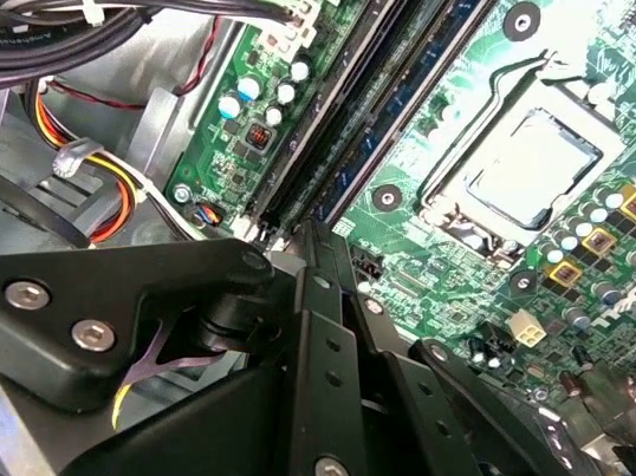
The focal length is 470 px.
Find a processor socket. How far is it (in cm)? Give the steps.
Pixel: (537, 147)
Opposite edges: (468, 127), (576, 198)
Span in pixels = √((576 - 468)² + (198 - 127)²) = 129 px
Physical span ≈ 5.2 cm
Distance = focal length · physical span / span in pixels = 470 · 5.2 / 129 = 18.9 cm
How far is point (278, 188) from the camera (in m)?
0.18
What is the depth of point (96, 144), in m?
0.17
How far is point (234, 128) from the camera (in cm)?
18.1
